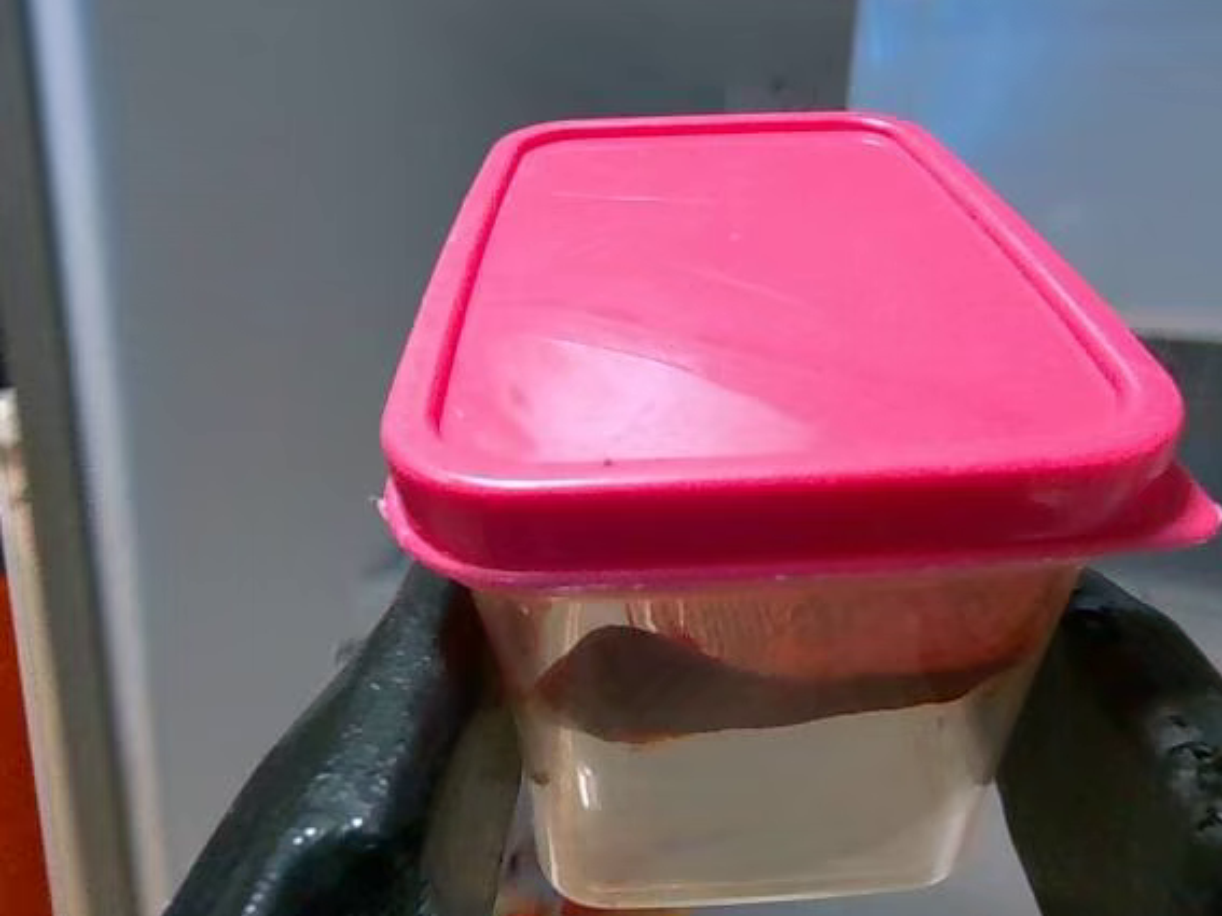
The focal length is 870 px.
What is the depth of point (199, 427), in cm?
23.9
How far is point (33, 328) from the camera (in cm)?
19.8
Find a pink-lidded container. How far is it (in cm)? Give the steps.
Position in the image: (768, 436)
Opposite edges: (391, 522), (1199, 490)
Apparent size = sqrt((1199 - 391)^2 + (522 - 490)^2) = 809 px
True size ≈ 5.9 cm
Depth = focal length * true size / apparent size = 870 * 5.9 / 809 = 6.3 cm
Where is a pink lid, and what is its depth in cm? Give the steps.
Position in the image: (720, 348)
Opposite edges: (401, 362), (1125, 330)
Apparent size = sqrt((1125 - 401)^2 + (362 - 330)^2) = 725 px
True size ≈ 6.2 cm
Depth = focal length * true size / apparent size = 870 * 6.2 / 725 = 7.4 cm
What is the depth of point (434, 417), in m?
0.066
